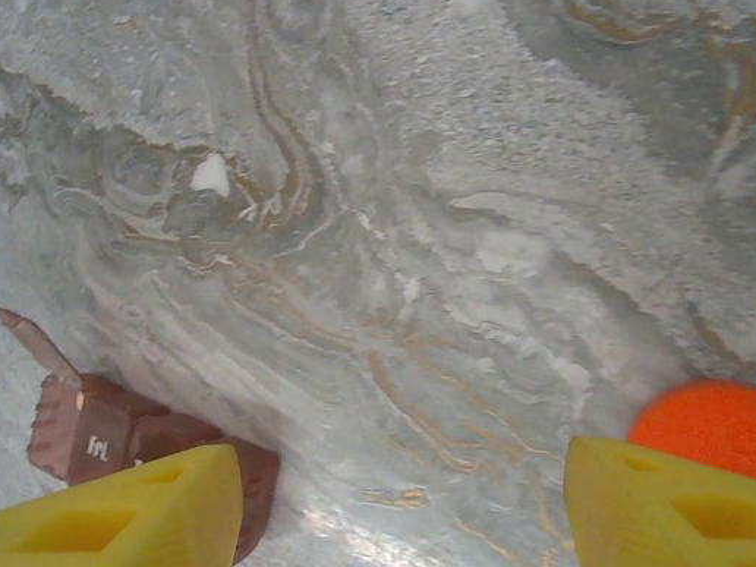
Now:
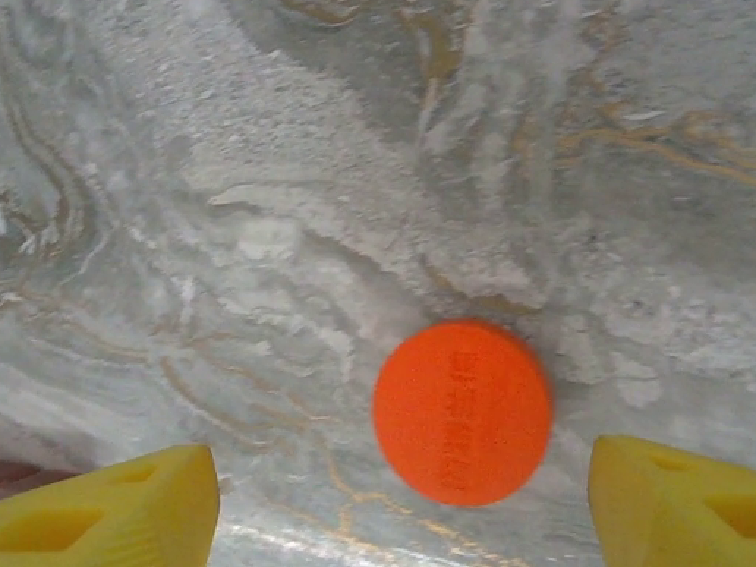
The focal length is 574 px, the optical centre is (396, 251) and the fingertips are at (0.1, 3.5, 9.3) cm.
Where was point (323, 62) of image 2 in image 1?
[606, 79]
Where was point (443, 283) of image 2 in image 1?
[711, 338]
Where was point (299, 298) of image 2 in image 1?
[536, 321]
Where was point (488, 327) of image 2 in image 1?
out of view
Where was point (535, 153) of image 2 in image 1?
out of view
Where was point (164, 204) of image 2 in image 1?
[400, 197]
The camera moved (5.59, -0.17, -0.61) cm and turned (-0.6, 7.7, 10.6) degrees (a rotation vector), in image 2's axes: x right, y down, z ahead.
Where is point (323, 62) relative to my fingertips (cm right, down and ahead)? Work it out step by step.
Same point in image 1: (606, 79)
Lens distortion: small
Without the rotation = (606, 79) rotated by (0.6, -7.7, -10.6) degrees = (489, 51)
Shift in x = 489 − 323 = 166 px
Pixels from centre = 489 − 396 = 93 px
Depth = (focal length × move right − pixels from centre × move ahead) ÷ shift = (574 × 5.59 − 93 × (-0.61)) ÷ 166 = (3208.66 − (-56.73)) ÷ 166 = 3265.39 ÷ 166 = 19.7 cm
Right of the camera = (x − centre x) × depth ÷ focal length = (323 − 396) × 19.7 ÷ 574 = -2.5 cm
Down from the camera = (y − centre y) × depth ÷ focal length = (62 − 251) × 19.7 ÷ 574 = -6.5 cm
Offset = (right, down, depth) − fingertips = (-2.5, -6.5, 19.7) − (0.1, 3.5, 9.3) = (-2.6, -10.0, 10.4) cm
Would the fingertips close on that exact spot? no
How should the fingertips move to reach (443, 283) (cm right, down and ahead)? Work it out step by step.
Same point in image 1: (711, 338)
Lens distortion: small
Without the rotation = (711, 338) rotated by (0.6, -7.7, -10.6) degrees = (626, 278)
Shift in x = 626 − 443 = 183 px
Pixels from centre = 626 − 396 = 230 px
Depth = (focal length × move right − pixels from centre × move ahead) ÷ shift = (574 × 5.59 − 230 × (-0.61)) ÷ 183 = (3208.66 − (-140.3)) ÷ 183 = 3348.96 ÷ 183 = 18.3 cm
Right of the camera = (x − centre x) × depth ÷ focal length = (443 − 396) × 18.3 ÷ 574 = 1.5 cm
Down from the camera = (y − centre y) × depth ÷ focal length = (283 − 251) × 18.3 ÷ 574 = 1.0 cm
Offset = (right, down, depth) − fingertips = (1.5, 1.0, 18.3) − (0.1, 3.5, 9.3) = (1.4, -2.5, 9.0) cm
Would the fingertips close on that exact spot? no
